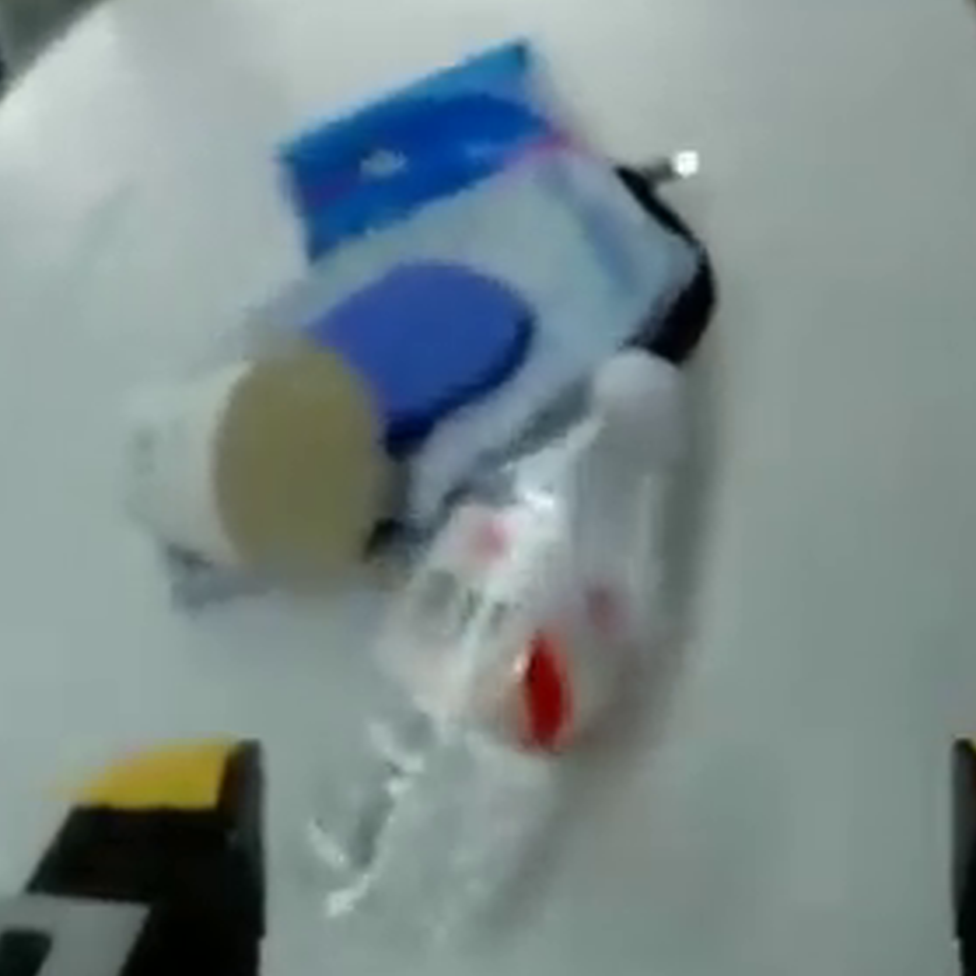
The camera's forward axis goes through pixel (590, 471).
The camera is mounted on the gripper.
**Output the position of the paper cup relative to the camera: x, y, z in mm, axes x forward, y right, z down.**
(184, -90, 4)

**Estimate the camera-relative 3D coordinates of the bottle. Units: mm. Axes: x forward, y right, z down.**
(167, -17, 40)

